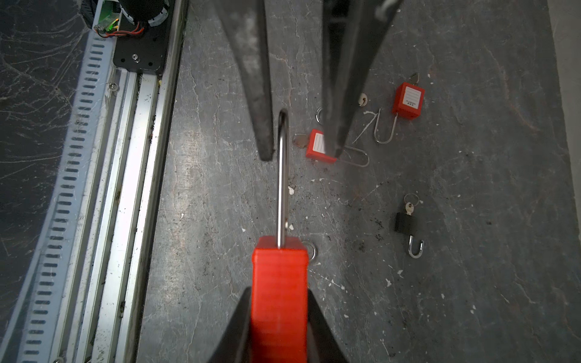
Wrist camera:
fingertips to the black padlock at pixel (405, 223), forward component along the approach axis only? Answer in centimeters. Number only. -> 19.1
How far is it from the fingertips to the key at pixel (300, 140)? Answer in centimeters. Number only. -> 24.9
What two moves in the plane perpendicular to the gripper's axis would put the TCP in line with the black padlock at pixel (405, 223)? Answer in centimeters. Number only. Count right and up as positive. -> +20.1, -10.8
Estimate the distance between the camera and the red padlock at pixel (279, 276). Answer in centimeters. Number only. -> 7.3
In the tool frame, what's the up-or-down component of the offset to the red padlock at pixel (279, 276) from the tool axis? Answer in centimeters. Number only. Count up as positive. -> +2.6
